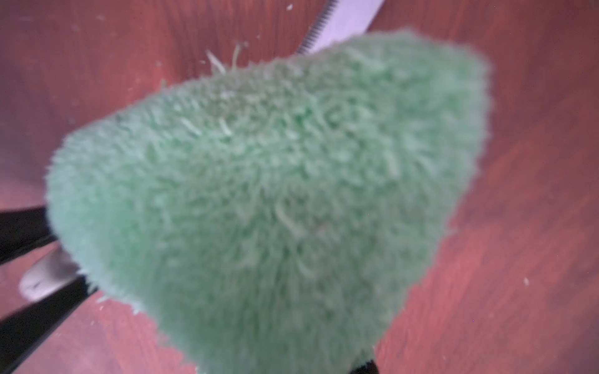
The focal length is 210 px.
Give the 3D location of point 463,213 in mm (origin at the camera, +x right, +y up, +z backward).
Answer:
(81, -13, -97)

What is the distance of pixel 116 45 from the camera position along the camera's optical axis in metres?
0.085

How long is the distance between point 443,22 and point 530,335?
16.7 centimetres

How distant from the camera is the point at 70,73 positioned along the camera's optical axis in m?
0.092

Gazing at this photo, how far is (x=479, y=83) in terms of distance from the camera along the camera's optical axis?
0.076 metres

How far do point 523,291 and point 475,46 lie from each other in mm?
120

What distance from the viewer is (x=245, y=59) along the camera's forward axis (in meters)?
0.082

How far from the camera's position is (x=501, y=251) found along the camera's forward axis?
10.3 cm

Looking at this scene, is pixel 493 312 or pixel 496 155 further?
pixel 493 312

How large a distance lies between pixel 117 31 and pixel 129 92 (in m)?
0.021

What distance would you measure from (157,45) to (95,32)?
2.6 cm

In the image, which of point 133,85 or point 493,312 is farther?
point 493,312

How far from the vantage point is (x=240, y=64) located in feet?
0.271

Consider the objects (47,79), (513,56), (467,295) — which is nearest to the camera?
(513,56)

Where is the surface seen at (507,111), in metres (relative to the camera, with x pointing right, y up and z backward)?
(0.083, 0.026, -0.080)

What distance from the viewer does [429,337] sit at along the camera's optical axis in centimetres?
13.1

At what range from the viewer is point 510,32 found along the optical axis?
71 mm

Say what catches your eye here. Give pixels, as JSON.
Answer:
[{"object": "cloth", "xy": [269, 194]}]
